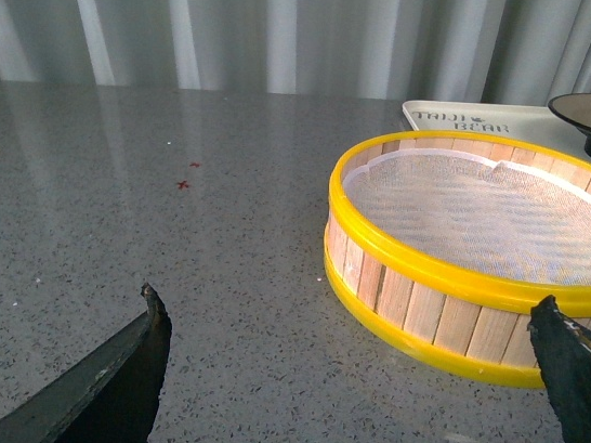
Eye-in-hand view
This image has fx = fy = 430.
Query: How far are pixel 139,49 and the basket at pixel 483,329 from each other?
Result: The distance is about 678 mm.
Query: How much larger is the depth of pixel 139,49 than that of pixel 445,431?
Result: by 494 mm
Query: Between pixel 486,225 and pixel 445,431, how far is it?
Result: That's roughly 166 mm.
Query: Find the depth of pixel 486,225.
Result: Looks like 317 mm.
